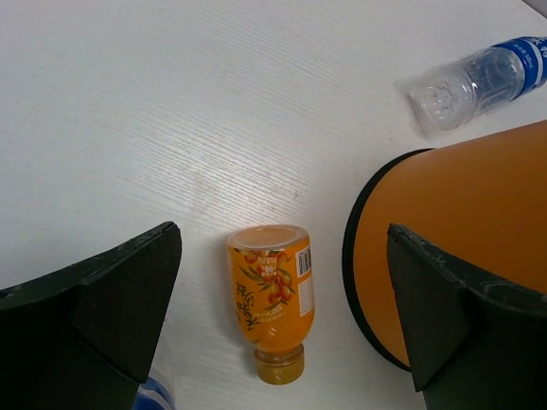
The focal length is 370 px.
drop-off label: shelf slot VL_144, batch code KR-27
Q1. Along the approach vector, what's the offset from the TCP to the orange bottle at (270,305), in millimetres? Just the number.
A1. 20

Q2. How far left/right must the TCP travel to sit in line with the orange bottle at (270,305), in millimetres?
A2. left 13

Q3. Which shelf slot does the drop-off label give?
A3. Shelf slot VL_144

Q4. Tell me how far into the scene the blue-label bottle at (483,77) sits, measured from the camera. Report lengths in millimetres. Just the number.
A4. 357

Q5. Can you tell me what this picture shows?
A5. A gripper's two black fingers reach over a pale surface holding a small fruit-decorated bottle, a clear plastic bottle, a large rounded object with a black rim, and part of another item at the bottom edge.

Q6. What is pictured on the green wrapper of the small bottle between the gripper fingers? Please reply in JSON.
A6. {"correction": "the wrapper is orange, not green", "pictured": "red berries or fruit with leaves"}

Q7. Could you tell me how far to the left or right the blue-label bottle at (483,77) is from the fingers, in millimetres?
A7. right 185

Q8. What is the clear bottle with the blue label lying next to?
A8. It is lying on the pale surface next to the large orange object with the black rim.

